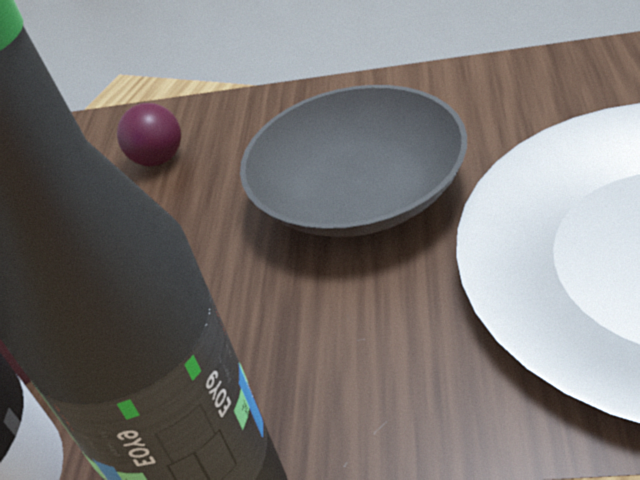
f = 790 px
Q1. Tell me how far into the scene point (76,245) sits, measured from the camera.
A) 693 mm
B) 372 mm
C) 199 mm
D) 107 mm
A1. C

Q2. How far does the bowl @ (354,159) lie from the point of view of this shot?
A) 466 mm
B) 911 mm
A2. A

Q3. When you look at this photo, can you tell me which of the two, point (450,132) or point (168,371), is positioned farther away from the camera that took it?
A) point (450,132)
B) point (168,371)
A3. A

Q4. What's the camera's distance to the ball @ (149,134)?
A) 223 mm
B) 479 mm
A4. B

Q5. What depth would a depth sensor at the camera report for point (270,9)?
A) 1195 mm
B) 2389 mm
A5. B

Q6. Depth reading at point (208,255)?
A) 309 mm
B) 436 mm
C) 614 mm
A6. B

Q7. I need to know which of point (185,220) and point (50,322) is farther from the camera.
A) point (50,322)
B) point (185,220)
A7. B

